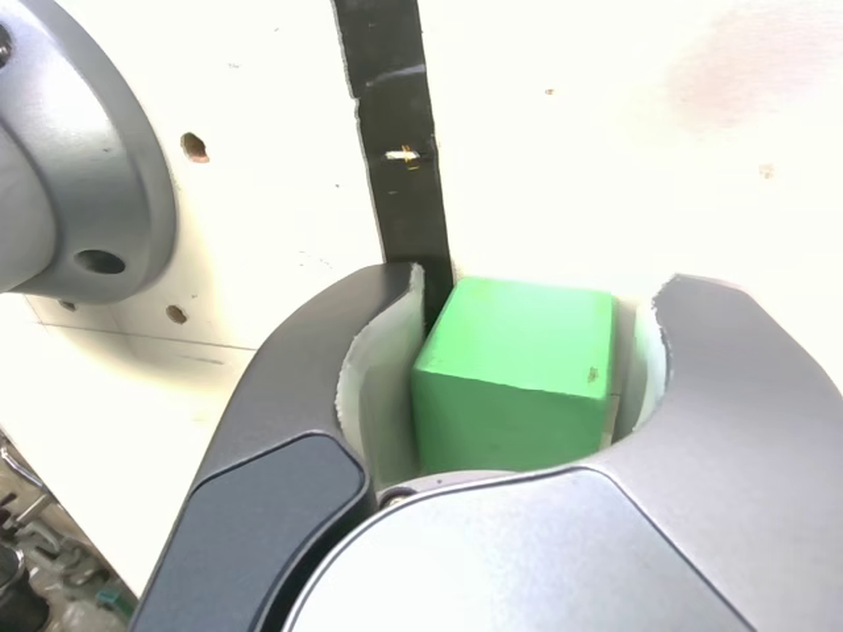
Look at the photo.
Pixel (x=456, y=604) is 0.09 meters above the work surface.
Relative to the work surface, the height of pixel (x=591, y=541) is 0.08 meters.
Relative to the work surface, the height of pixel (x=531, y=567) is 0.09 meters.
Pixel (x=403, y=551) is 0.09 meters above the work surface.
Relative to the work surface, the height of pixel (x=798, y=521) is 0.07 meters.
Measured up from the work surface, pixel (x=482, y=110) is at 0.00 meters.
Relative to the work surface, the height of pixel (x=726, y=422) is 0.06 meters.
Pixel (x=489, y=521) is 0.08 meters above the work surface.
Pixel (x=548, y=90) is 0.00 meters above the work surface.
